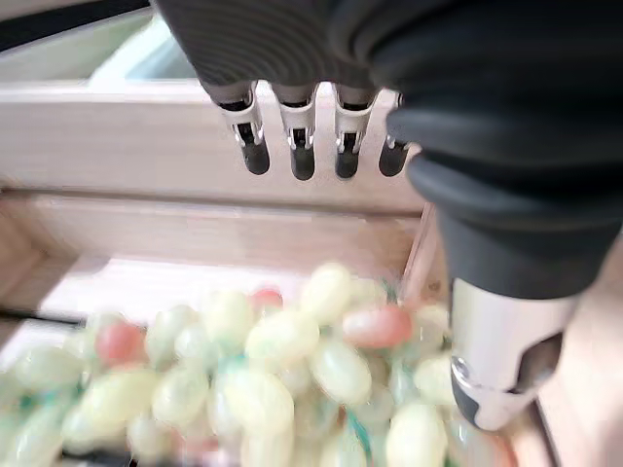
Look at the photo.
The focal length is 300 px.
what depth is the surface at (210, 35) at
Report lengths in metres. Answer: 0.067
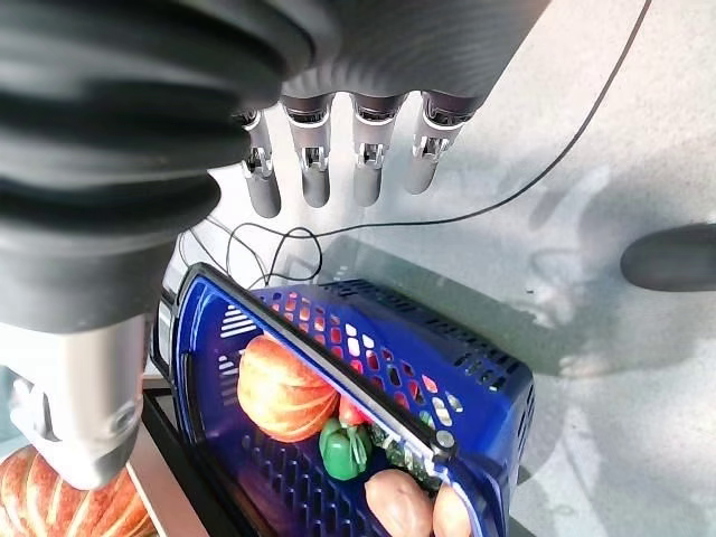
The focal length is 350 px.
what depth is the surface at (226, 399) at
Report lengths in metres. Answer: 0.586
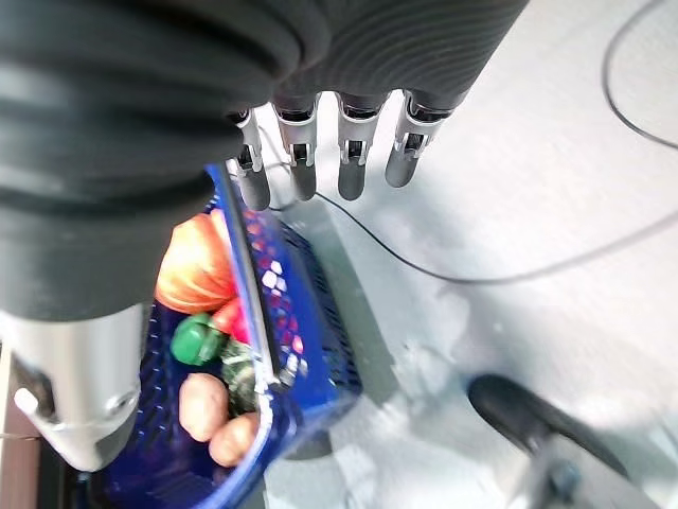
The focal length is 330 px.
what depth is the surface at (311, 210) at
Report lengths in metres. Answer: 0.800
